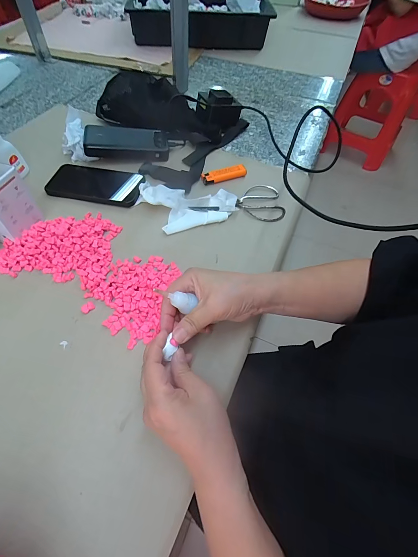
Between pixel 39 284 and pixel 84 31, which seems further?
pixel 84 31

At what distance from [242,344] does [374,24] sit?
180.3cm

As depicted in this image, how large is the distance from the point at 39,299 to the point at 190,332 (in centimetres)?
22.0

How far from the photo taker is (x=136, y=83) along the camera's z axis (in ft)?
1.94

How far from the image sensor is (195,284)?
29.2 centimetres

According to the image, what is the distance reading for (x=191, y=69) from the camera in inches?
30.14

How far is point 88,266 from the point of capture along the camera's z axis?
1.195ft

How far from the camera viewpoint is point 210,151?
1.786ft

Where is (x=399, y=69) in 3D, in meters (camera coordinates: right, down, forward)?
(0.985, -1.097, 1.453)

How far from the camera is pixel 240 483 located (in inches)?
9.21

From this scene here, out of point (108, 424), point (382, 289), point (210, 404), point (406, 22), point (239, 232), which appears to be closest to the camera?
point (210, 404)

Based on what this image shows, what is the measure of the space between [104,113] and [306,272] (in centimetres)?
58.0

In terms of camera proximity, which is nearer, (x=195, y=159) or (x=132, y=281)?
(x=132, y=281)

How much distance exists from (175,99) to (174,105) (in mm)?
13

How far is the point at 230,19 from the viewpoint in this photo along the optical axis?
782 millimetres

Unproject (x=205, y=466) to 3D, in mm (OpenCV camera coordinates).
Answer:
(-4, 151, 227)

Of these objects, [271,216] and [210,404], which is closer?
[210,404]

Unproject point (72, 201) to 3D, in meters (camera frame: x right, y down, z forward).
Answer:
(-0.237, -0.135, 0.448)

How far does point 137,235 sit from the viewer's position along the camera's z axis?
0.42m

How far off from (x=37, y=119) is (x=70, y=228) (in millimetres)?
407

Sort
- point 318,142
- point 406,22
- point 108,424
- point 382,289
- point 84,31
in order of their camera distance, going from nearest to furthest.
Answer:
1. point 108,424
2. point 382,289
3. point 318,142
4. point 84,31
5. point 406,22

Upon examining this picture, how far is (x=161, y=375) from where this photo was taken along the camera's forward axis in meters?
0.24

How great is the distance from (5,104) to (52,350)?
0.68 metres
